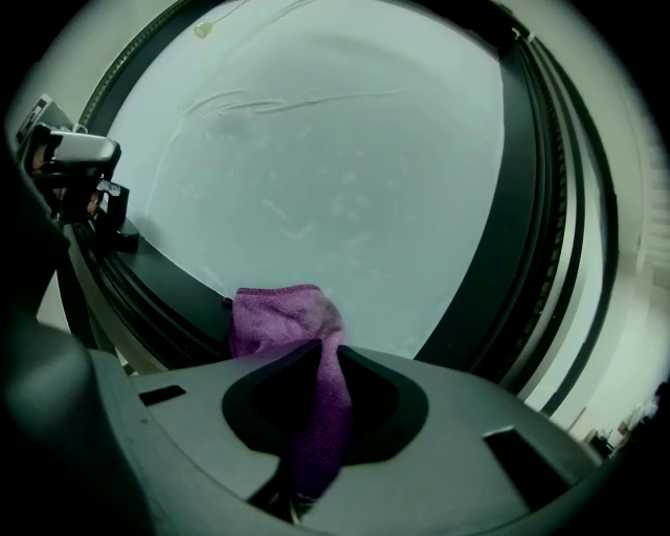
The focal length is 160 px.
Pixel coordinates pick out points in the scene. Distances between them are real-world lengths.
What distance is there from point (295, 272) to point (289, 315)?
40 mm

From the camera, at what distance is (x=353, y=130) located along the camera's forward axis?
0.394 ft

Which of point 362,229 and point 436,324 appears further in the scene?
point 436,324

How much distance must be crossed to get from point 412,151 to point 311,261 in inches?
5.72

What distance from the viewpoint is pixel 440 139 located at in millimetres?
121

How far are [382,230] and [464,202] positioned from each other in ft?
0.33

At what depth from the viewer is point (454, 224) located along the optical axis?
0.14 metres

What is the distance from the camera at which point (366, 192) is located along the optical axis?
132 mm

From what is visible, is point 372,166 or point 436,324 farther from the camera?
point 436,324

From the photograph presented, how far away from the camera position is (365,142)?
0.403 feet

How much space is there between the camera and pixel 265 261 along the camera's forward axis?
14.1 cm

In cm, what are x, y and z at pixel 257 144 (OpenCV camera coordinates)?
(-7.6, -11.7, 12.0)

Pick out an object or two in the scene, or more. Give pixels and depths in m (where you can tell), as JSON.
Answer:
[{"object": "bottom rail", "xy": [158, 282]}, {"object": "cloth", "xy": [277, 318], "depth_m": 0.125}]

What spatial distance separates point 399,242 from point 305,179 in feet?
0.34

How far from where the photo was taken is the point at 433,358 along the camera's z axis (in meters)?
0.16

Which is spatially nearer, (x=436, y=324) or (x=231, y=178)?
(x=231, y=178)

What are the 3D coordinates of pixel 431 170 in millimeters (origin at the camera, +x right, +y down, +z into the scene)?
(95, -95, 128)

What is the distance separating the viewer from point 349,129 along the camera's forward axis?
12.0 cm
